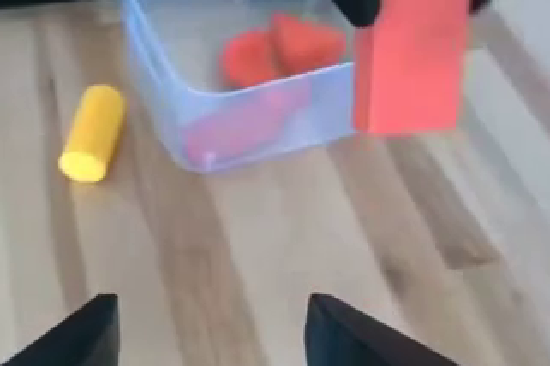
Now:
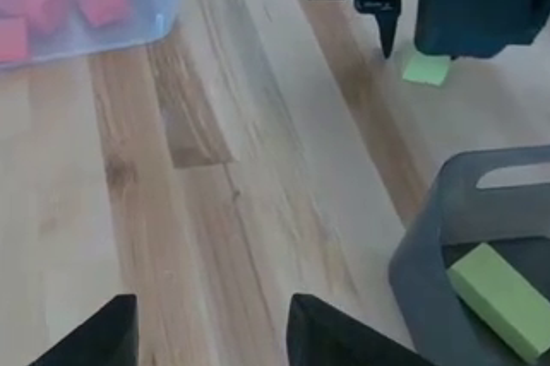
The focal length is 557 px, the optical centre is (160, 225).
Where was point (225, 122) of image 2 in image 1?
[479, 215]
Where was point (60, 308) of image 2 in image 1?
out of view
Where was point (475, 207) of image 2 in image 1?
out of view
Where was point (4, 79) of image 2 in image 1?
[248, 173]
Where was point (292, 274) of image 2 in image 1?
out of view
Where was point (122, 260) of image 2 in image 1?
out of view
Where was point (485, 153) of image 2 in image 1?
out of view
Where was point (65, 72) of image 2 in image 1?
[307, 164]
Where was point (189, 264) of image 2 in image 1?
out of view
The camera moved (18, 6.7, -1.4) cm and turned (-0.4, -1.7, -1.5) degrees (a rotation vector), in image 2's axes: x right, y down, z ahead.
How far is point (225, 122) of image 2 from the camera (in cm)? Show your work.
Same point in image 1: (479, 215)
Lens distortion: small
With the camera's turn undone = (479, 215) rotated by (0.4, 1.7, 1.5) degrees = (502, 220)
Shift in x = 502 - 225 = 277 px
Pixels from centre = 502 - 160 = 342 px
Depth = (focal length * move right - pixels from centre * move ahead) / shift = (557 * 18 - 342 * (-1.4)) / 277 = (10026 - (-478.8)) / 277 = 10504.8 / 277 = 37.9 cm
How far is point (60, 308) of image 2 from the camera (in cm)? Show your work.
Same point in image 1: out of view, so can't triangulate
Estimated depth ~ 30.1 cm
